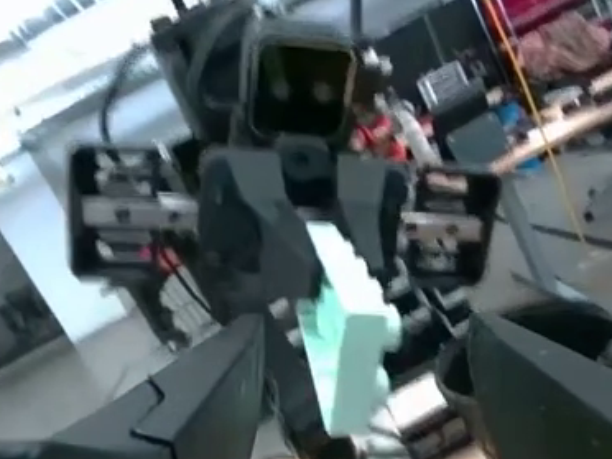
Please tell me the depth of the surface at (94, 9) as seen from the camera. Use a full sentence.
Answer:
Seen from the camera, the surface at (94, 9) lies at a depth of 374.7 cm.
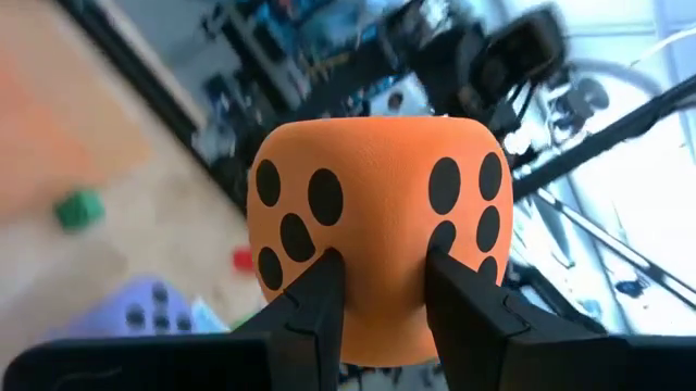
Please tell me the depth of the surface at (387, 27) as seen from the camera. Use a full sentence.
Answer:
Seen from the camera, the surface at (387, 27) lies at a depth of 30.9 cm.
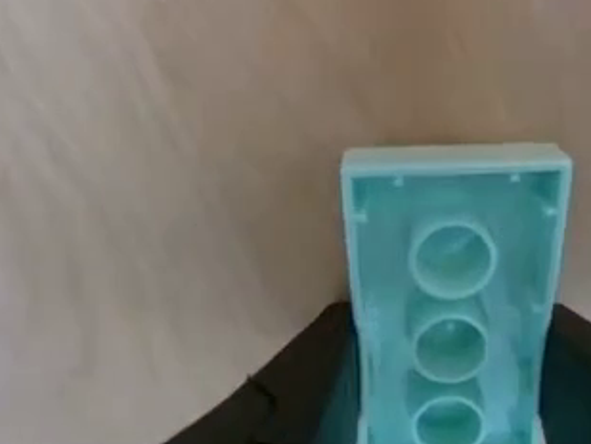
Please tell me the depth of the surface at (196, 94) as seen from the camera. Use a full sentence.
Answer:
Seen from the camera, the surface at (196, 94) lies at a depth of 9.6 cm.
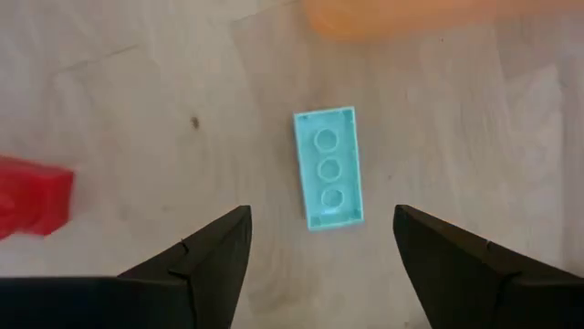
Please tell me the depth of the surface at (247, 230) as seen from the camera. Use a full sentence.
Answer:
Seen from the camera, the surface at (247, 230) lies at a depth of 9.8 cm.
